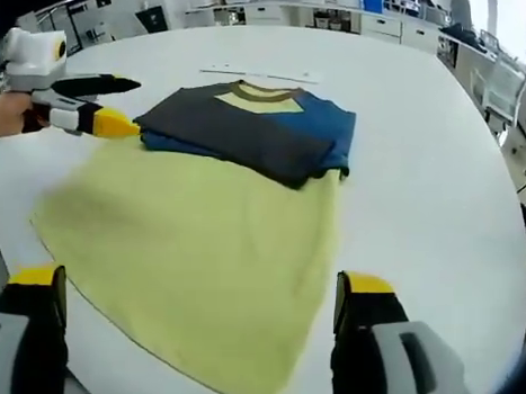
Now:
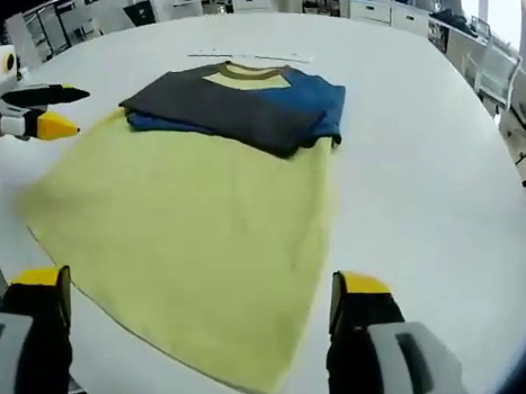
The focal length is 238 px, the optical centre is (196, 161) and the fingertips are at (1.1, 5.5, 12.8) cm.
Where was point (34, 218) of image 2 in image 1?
[45, 229]
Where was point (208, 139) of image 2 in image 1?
[221, 164]
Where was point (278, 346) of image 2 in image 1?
[277, 364]
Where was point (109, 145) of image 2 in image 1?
[122, 163]
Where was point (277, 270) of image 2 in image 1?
[281, 295]
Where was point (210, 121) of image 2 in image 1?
[222, 145]
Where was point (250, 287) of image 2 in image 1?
[255, 310]
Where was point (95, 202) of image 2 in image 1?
[107, 218]
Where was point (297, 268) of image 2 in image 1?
[300, 294]
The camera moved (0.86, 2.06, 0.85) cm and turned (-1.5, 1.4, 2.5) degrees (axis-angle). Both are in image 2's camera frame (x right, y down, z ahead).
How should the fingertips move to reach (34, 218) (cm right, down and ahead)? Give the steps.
Same point in image 1: (45, 229)
Lens distortion: too large to triangulate
Estimated depth: about 24.6 cm
Right of the camera: about -20.7 cm
Down from the camera: about 7.4 cm
From the fingertips = (right, down, depth) - fingertips = (-20.7, 7.4, 24.6) - (1.1, 5.5, 12.8) = (-21.8, 1.9, 11.8) cm
Is that point where the fingertips would close? no
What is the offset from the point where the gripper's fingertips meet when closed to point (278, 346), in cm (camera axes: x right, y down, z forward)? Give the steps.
Same point in image 1: (277, 364)
Lens distortion: too large to triangulate
Estimated depth: about 11.1 cm
Right of the camera: about 5.2 cm
Down from the camera: about 11.9 cm
From the fingertips = (right, down, depth) - fingertips = (5.2, 11.9, 11.1) - (1.1, 5.5, 12.8) = (4.1, 6.4, -1.7) cm
Is that point where the fingertips would close? no
